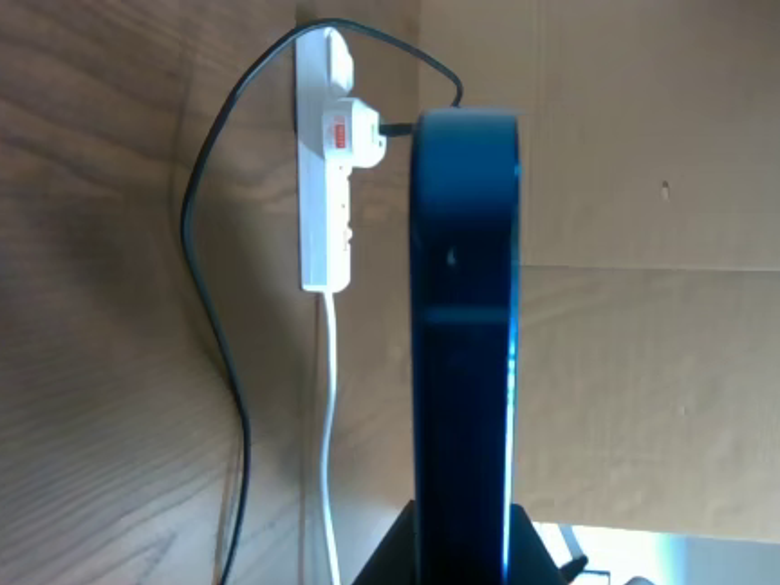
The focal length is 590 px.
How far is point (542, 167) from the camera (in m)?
0.87
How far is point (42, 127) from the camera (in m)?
0.23
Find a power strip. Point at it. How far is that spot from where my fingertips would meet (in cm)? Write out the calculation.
Where the fingertips would meet: at (466, 533), depth ≈ 9.5 cm
Power strip: at (336, 120), depth ≈ 43.9 cm
Ahead = object depth - fingertip depth = 43.9 - 9.5 = 34.4 cm
Right of the fingertips ≈ -10.1 cm
Down from the fingertips ≈ -18.8 cm
Distance = √(ahead² + right² + down²) = √(34.4² + (-10.1)² + (-18.8)²) = 40.5 cm
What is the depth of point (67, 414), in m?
0.24
